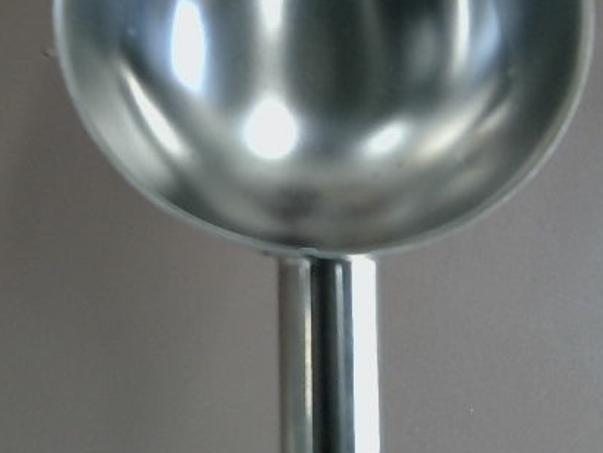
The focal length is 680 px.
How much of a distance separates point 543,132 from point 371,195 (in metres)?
0.051

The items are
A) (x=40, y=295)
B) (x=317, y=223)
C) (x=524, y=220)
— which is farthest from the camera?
(x=524, y=220)

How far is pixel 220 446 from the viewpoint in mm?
321

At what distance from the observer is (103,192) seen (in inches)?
11.71

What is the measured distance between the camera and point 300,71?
0.144 m

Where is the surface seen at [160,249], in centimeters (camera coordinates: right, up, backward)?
(-6.4, -1.1, -30.5)

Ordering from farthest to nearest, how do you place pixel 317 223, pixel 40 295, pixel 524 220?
pixel 524 220, pixel 40 295, pixel 317 223

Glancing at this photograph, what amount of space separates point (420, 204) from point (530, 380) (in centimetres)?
22.8

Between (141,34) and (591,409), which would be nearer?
(141,34)

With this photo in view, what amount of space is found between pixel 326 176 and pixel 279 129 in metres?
0.014

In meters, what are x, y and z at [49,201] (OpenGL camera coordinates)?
(-0.112, 0.011, -0.294)

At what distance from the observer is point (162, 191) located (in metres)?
0.132

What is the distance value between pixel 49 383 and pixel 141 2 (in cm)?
22.1

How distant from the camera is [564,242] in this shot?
1.086ft

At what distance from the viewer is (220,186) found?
0.450 ft

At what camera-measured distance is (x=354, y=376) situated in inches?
4.01

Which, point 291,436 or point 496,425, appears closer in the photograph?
point 291,436

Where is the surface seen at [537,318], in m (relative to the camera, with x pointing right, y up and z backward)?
(0.113, -0.044, -0.334)

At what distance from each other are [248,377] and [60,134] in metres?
0.140

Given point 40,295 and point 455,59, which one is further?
point 40,295

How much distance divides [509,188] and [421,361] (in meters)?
0.191

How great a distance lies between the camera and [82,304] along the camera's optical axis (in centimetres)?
30.2

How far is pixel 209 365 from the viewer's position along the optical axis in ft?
1.033
